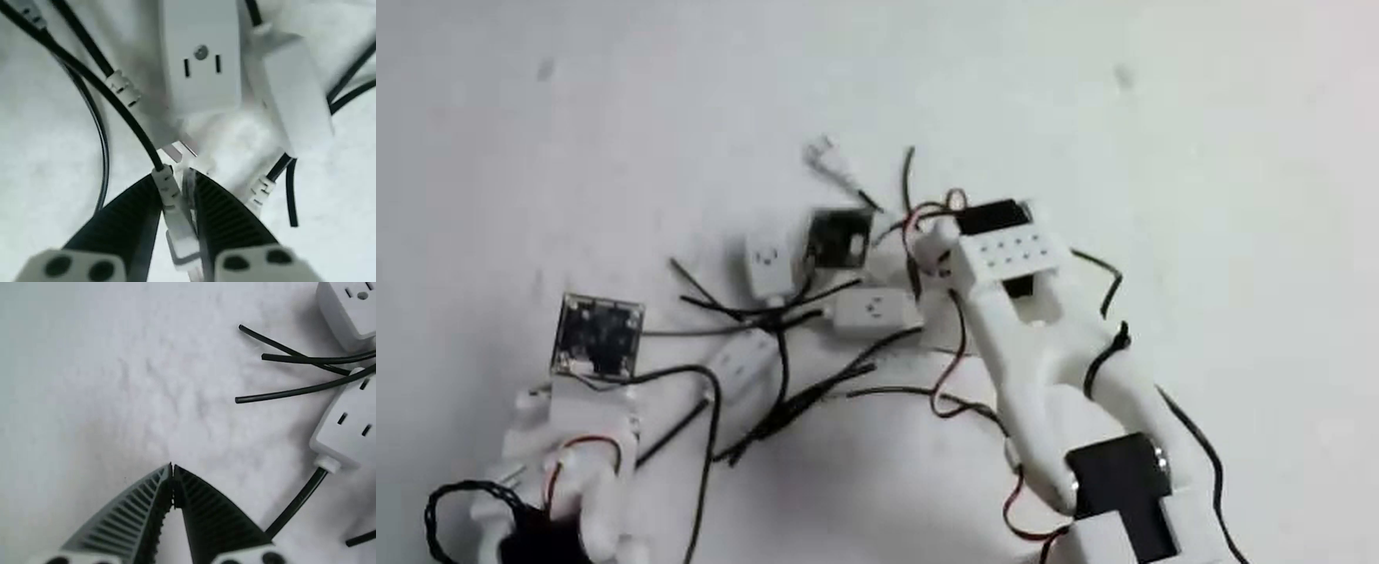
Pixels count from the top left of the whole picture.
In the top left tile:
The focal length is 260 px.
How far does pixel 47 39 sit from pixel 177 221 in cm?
9.2

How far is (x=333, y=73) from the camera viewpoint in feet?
0.422

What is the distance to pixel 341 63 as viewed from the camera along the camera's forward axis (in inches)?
4.99

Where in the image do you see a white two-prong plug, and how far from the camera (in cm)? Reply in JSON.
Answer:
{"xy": [176, 220], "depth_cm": 11.8}

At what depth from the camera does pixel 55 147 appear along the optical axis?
13.3cm

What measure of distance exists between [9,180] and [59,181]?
2.5 cm

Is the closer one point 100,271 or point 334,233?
point 100,271

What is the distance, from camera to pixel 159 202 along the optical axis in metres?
0.117

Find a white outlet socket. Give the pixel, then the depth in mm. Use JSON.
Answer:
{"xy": [203, 59], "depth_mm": 102}

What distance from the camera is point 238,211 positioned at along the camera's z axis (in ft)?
0.333

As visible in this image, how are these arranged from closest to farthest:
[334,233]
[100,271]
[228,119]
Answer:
[100,271] < [228,119] < [334,233]

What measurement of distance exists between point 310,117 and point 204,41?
5.2cm

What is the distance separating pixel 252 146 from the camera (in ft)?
0.467

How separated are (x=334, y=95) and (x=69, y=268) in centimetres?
13.1

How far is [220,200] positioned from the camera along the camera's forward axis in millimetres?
108

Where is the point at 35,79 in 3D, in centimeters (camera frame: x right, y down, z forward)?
(-7.0, -2.7, 11.8)

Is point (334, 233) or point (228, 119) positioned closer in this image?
point (228, 119)

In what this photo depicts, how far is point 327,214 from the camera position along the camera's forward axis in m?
0.167

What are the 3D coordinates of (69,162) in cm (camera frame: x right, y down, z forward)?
(-6.4, 1.1, 13.7)
